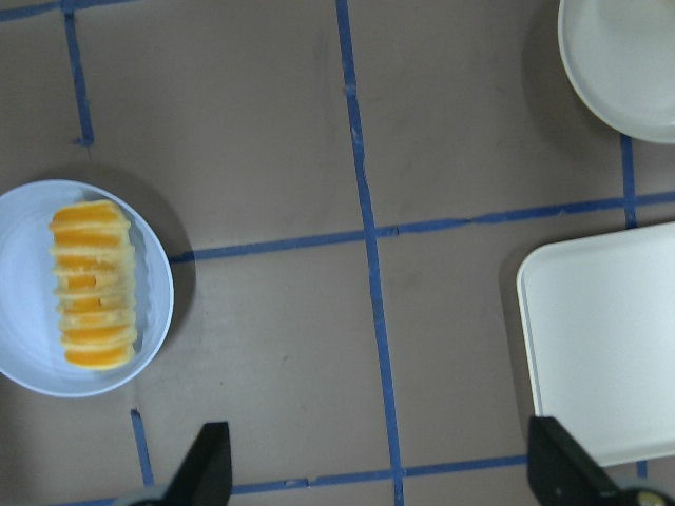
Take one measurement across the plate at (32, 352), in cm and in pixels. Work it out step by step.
True span ≈ 19.4 cm
Opposite edges: (87, 185), (87, 395)
Span in pixels = 395 - 185 = 210 px
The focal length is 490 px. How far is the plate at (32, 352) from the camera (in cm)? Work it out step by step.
Depth = focal length * true span / span in pixels = 490 * 19.4 / 210 = 45.3 cm
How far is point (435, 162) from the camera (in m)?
0.436
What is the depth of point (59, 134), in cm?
43.9
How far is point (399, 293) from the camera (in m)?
0.452
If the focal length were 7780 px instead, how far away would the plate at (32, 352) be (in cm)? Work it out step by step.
Depth = focal length * true span / span in pixels = 7780 * 19.4 / 210 = 718.7 cm
